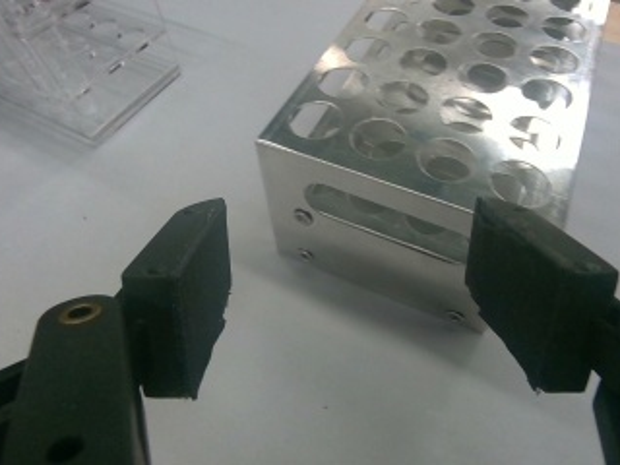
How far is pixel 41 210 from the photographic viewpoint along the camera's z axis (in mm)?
227

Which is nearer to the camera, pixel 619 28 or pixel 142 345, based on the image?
pixel 142 345

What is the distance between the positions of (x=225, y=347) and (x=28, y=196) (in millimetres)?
147

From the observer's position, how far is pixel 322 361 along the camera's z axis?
17.6 cm

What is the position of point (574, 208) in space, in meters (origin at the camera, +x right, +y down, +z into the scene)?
(0.138, -0.013, 0.215)

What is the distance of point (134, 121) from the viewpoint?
0.264m

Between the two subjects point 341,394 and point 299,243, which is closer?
point 341,394

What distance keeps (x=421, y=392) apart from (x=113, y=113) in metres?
0.232

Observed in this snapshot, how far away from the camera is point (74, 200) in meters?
0.230

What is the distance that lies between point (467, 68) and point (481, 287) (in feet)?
0.343

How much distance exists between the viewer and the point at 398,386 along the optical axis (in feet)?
0.555

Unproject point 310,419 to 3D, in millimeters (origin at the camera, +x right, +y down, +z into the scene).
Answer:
(1, 73, 163)

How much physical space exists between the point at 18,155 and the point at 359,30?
21.0 cm

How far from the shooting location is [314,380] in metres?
0.172

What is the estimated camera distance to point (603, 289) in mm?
69

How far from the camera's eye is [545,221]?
0.086m

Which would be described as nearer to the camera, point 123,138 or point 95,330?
point 95,330

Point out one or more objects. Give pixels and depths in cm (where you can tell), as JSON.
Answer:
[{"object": "perforated metal rack", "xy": [431, 124], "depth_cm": 14.6}, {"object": "clear rack", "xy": [53, 59]}]
